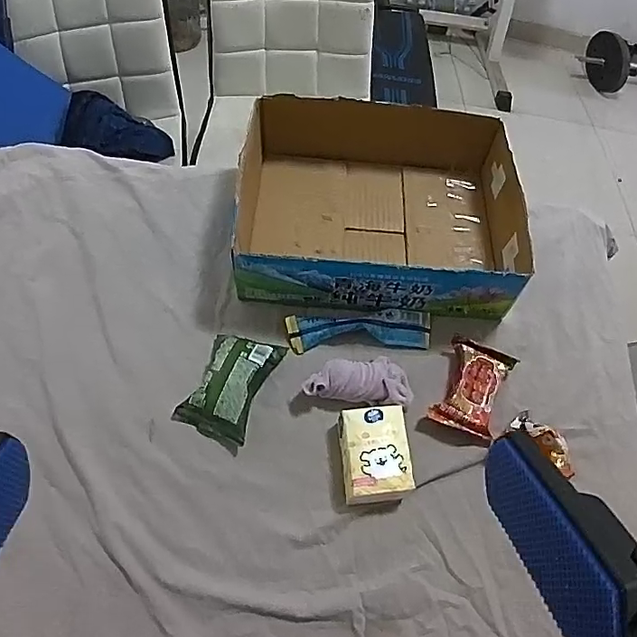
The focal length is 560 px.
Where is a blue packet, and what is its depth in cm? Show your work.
Location: (360, 332)
Edge pixels: (286, 334), (430, 334)
Apparent span = 430 - 286 = 144 px
True span ≈ 16.3 cm
Distance = focal length * true span / apparent span = 560 * 16.3 / 144 = 63.4 cm
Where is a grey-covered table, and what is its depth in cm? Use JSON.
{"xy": [35, 336], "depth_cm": 61.2}
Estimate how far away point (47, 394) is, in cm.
57.1
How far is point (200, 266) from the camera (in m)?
0.669
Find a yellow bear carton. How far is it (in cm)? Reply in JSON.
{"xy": [373, 455], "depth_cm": 49.2}
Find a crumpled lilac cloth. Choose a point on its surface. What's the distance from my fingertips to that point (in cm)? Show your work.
Where the fingertips would meet: pixel (255, 414), depth ≈ 13.1 cm
Crumpled lilac cloth: pixel (358, 381), depth ≈ 54.7 cm
Ahead = object depth - fingertip depth = 54.7 - 13.1 = 41.6 cm
Right of the fingertips ≈ 10.3 cm
Down from the fingertips ≈ 7.8 cm
Total distance = sqrt(ahead^2 + right^2 + down^2) = sqrt(41.6^2 + 10.3^2 + 7.8^2) = 43.6 cm
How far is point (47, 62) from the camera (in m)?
1.136
